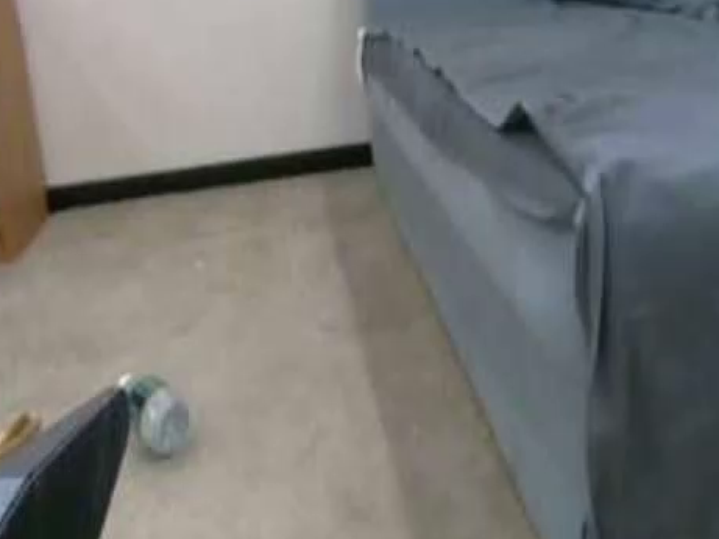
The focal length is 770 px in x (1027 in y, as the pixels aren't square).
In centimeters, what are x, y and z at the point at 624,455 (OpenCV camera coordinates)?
(17.3, 9.1, 49.2)

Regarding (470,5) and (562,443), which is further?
(470,5)

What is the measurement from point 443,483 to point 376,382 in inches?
8.79

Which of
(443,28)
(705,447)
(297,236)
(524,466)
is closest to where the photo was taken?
(705,447)

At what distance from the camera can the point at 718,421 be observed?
490 millimetres

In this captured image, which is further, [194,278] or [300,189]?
[300,189]

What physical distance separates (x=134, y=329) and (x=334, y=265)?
36.7cm

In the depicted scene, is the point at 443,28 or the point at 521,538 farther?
the point at 443,28

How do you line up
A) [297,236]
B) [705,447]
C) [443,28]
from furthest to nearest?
[297,236] > [443,28] > [705,447]

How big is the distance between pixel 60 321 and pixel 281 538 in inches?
27.84

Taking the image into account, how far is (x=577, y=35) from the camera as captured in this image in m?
1.045

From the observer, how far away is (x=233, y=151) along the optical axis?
1951 millimetres

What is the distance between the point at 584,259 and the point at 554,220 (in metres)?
0.071

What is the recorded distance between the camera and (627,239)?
1.530ft

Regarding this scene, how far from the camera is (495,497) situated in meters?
0.789

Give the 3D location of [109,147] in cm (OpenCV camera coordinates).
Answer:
(-61.1, -22.4, 191.1)

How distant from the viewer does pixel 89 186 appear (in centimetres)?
192.7

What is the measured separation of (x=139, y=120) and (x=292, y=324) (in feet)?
2.916

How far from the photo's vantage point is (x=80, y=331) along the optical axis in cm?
126.8

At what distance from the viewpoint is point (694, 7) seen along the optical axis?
115.9 centimetres

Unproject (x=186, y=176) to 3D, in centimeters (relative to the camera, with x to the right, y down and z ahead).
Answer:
(-43.2, -17.3, 195.0)

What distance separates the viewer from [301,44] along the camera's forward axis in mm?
1915

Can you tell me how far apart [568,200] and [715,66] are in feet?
1.152
